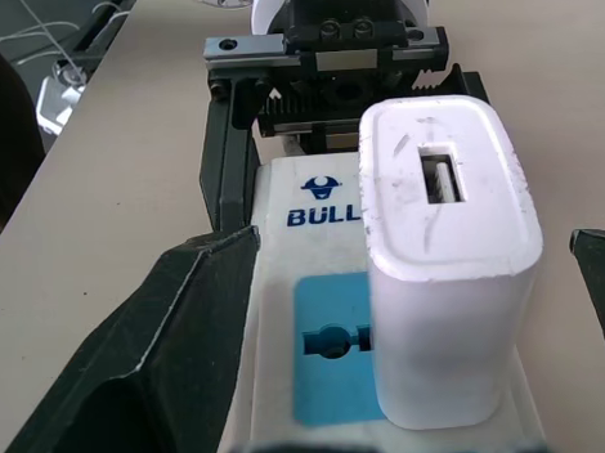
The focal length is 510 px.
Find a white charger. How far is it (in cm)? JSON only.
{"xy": [449, 215], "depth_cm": 8.0}
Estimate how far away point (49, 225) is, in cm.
17.7
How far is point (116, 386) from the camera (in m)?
0.06
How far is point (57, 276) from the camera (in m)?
0.16
